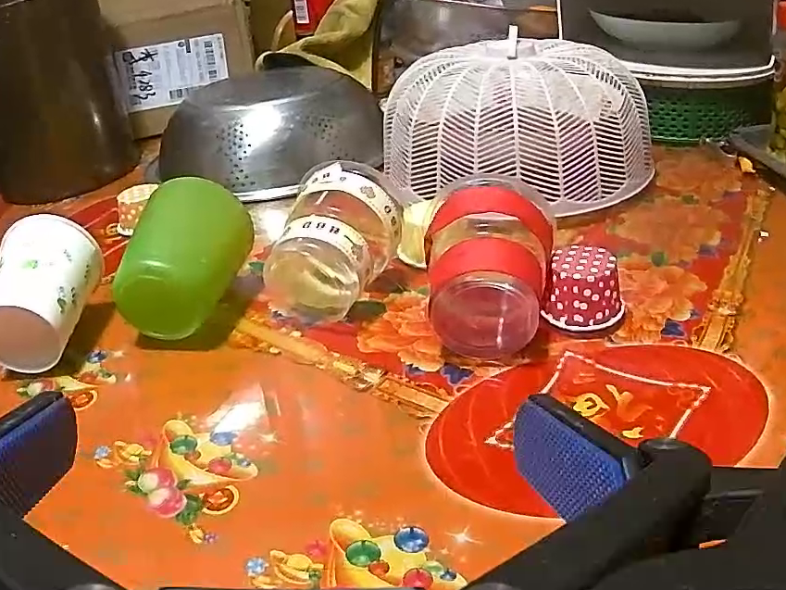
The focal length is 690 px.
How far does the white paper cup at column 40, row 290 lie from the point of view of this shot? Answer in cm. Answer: Maybe 37.3 centimetres.
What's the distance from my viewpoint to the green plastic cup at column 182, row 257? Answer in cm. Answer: 38.3 centimetres, roughly.
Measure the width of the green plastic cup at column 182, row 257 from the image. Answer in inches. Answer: It measures about 2.6 inches.
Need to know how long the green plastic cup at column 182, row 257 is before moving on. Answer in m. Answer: Estimated 0.104 metres.
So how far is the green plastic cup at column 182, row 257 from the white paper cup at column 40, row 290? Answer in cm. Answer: It comes to 8.5 centimetres.
